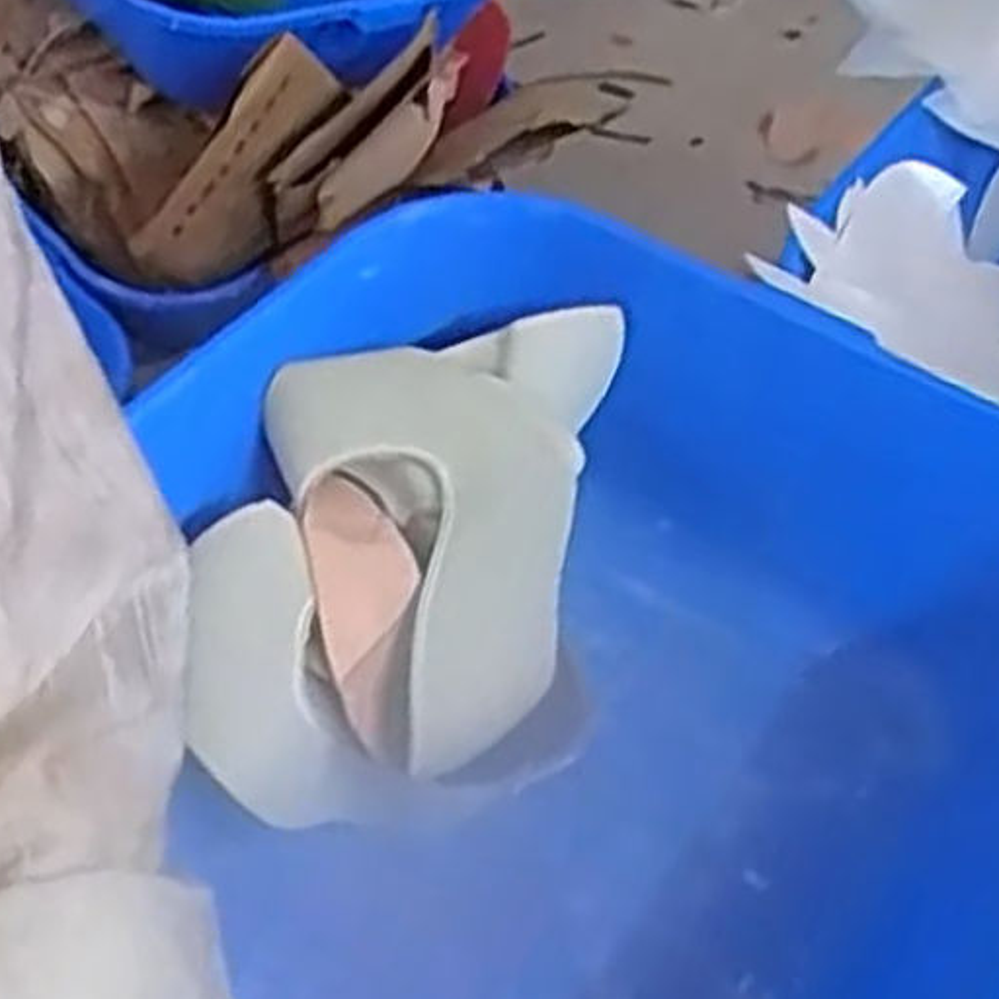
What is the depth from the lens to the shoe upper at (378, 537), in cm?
87.9
